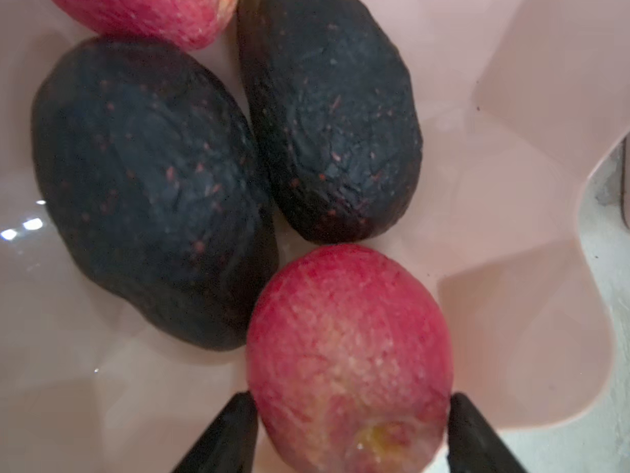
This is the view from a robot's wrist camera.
Question: Would moving the red apple located at (349, 365) a bit to the right, as the camera sees it, bring it sideways closer to the dark bumpy avocado located at (148, 168)?
Answer: No

Question: From the camera's view, the space between the red apple located at (349, 365) and the dark bumpy avocado located at (148, 168) lies on which side of the red apple located at (349, 365), left or right?
Answer: Left

